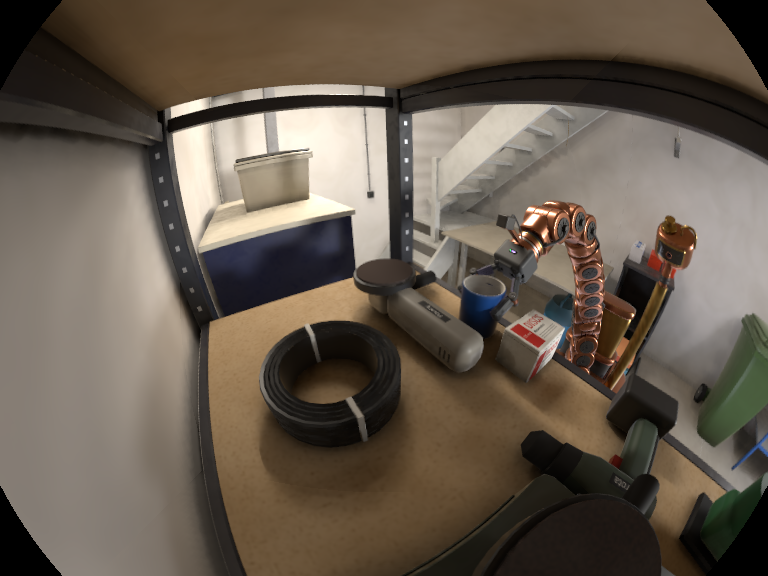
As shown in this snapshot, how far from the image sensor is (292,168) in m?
1.038

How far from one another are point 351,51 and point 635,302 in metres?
3.013

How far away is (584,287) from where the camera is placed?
0.577m

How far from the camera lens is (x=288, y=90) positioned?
1.922 metres

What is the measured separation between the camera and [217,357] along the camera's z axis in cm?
41.9

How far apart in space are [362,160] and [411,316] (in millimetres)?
2701

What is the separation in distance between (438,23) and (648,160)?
270.7cm

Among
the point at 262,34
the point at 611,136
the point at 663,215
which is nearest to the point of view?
the point at 262,34

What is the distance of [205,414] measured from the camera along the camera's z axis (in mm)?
307

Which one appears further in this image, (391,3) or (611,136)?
(611,136)

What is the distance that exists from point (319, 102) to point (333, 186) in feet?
7.640

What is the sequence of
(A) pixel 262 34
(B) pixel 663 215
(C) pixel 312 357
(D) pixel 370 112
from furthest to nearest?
(D) pixel 370 112, (B) pixel 663 215, (C) pixel 312 357, (A) pixel 262 34

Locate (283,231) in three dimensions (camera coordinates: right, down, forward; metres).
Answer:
(-0.330, -0.186, 0.798)

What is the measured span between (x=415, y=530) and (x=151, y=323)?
44.8 cm

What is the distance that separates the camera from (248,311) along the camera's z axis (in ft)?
1.821

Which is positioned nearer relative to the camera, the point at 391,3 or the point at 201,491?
the point at 391,3

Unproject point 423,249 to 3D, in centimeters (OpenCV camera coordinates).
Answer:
(57.2, -55.7, 370.8)

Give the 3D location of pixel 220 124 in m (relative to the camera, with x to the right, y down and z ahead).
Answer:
(-1.526, -1.526, 1.752)

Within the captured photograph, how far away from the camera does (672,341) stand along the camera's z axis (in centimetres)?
139.1

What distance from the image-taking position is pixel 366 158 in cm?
268.8

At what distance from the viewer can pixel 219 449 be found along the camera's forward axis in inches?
10.20

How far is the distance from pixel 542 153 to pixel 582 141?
1.598ft

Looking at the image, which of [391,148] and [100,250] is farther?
[391,148]
